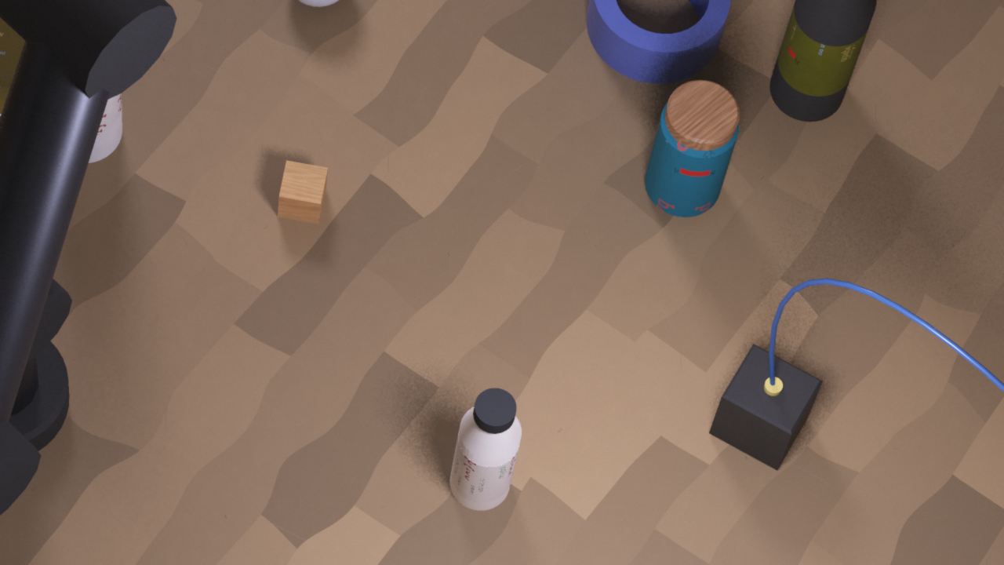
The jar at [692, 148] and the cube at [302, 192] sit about 0.30 metres from each other.
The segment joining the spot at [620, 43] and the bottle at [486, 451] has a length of 0.40 metres.
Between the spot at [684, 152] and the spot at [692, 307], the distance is 0.13 metres.
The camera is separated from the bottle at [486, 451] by 2.36 metres.
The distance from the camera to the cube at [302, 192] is 2.52 metres.
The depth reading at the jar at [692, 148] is 2.48 metres.
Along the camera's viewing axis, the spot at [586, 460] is 2.48 metres out.
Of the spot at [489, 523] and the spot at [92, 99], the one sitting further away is the spot at [489, 523].
